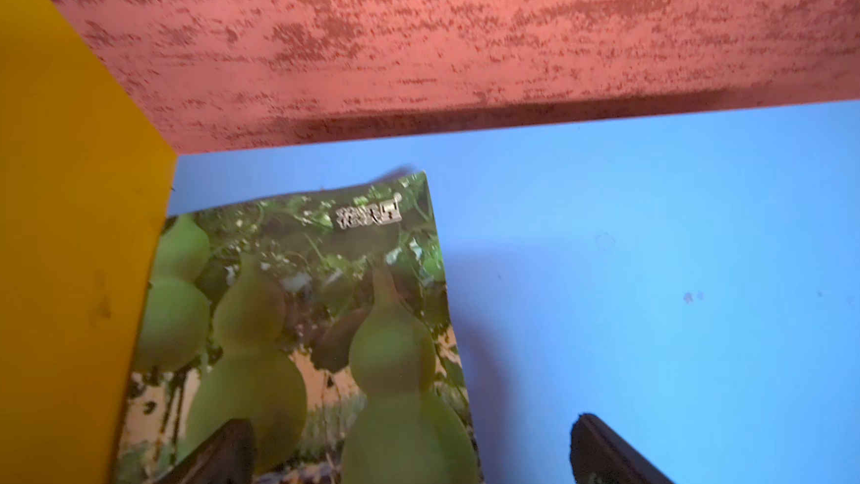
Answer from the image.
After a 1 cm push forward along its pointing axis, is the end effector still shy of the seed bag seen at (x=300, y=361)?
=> yep
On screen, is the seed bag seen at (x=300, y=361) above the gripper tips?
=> yep
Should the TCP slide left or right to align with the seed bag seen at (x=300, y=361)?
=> left
